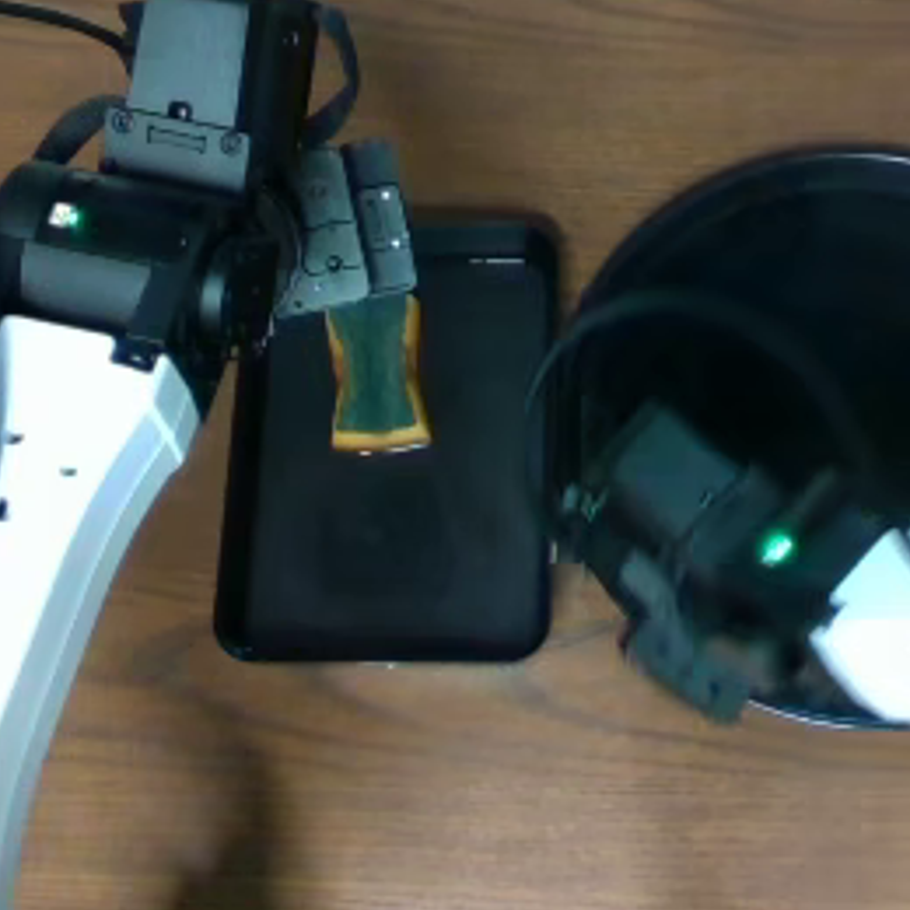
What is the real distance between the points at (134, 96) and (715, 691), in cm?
40.1
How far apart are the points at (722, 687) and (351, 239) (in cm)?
28.4
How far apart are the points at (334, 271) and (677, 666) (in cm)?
25.7
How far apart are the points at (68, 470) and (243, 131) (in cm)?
15.0
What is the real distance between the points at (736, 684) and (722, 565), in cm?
13.6
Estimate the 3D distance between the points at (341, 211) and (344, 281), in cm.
2.9
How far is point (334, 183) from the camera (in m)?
0.66
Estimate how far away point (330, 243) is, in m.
0.67
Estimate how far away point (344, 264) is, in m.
0.67
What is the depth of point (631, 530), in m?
0.69
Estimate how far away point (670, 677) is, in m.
0.77
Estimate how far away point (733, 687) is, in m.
0.77
